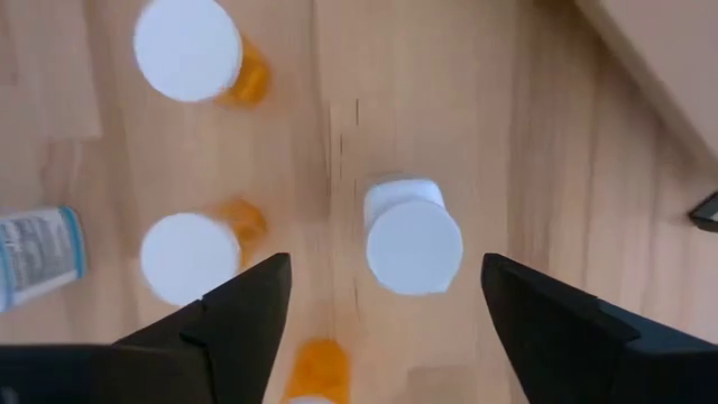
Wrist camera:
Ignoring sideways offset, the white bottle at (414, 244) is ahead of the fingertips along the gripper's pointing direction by three centimetres.
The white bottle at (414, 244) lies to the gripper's right.
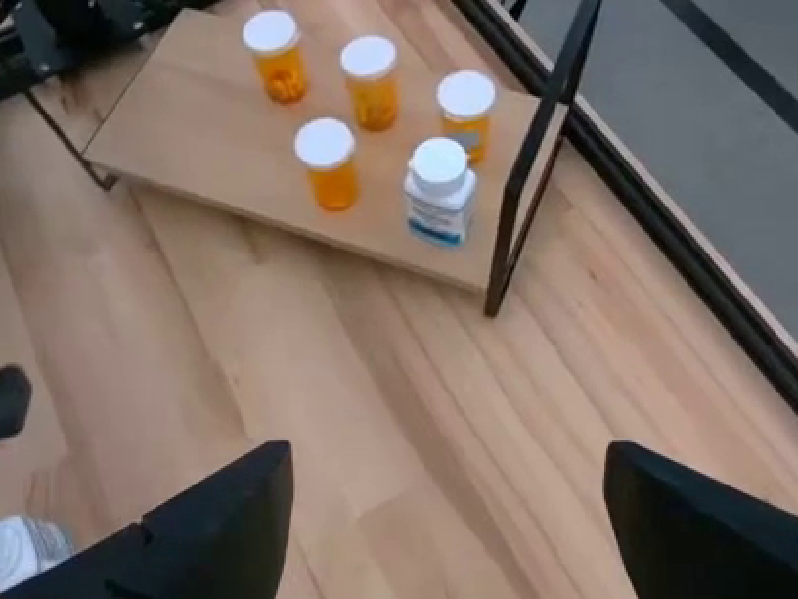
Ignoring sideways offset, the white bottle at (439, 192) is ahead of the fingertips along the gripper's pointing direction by thirty-seven centimetres.
